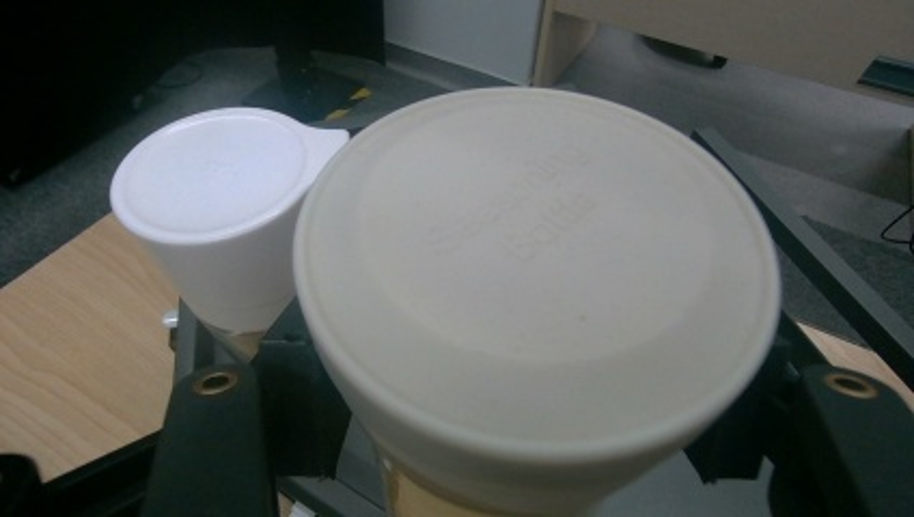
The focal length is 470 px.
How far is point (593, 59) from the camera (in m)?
1.85
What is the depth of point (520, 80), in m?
1.59
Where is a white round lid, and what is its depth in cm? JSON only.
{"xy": [216, 173], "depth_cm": 12.9}
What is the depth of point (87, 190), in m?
1.30
